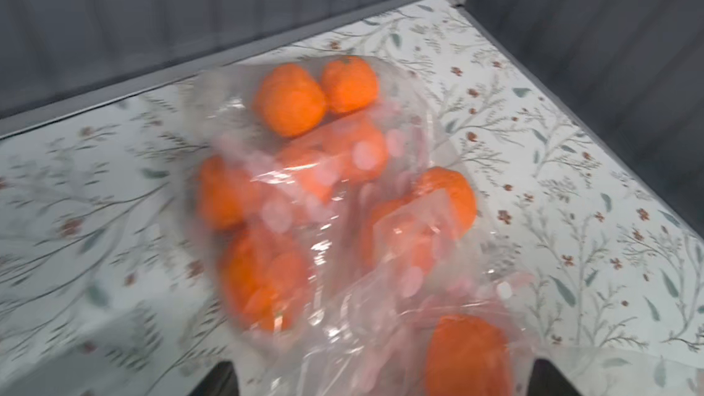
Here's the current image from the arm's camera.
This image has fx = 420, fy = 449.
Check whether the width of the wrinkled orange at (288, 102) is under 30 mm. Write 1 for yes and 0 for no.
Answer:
0
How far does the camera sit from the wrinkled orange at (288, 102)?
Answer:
I'd say 39.3 cm.
